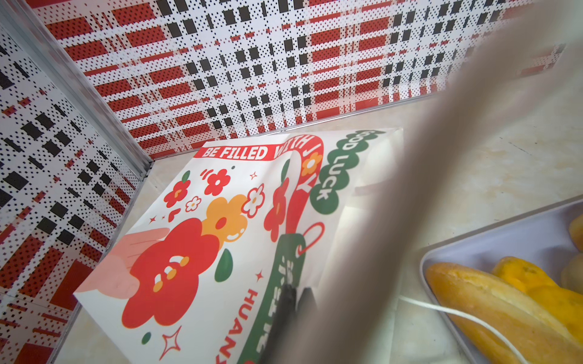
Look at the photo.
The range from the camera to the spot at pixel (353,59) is 509 mm.
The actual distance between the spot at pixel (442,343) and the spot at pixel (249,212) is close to 244 mm.
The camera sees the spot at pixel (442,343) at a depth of 216 mm.
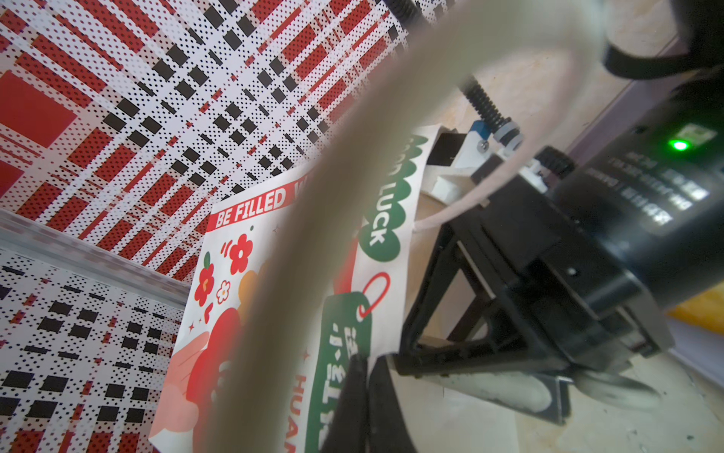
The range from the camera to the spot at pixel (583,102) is 282 mm.
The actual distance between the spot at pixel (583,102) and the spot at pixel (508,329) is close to 311 mm.
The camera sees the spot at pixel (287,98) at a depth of 497 mm.
